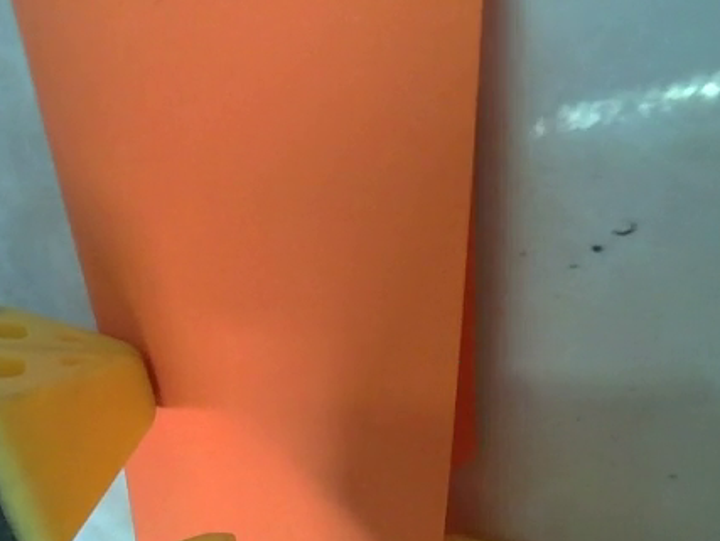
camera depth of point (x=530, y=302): 8 cm
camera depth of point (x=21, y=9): 13 cm
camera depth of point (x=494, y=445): 9 cm
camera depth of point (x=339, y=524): 10 cm
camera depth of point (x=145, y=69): 11 cm
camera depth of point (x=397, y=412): 9 cm
